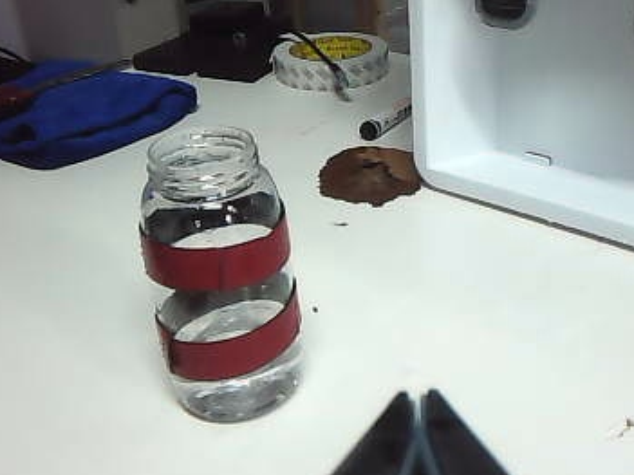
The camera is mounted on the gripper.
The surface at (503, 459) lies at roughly 35.7 centimetres from the camera.
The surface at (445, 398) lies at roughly 39.0 centimetres from the camera.
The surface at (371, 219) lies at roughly 55.8 centimetres from the camera.
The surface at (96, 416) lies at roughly 41.1 centimetres from the camera.
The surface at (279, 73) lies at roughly 84.2 centimetres from the camera.
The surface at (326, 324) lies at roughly 45.6 centimetres from the camera.
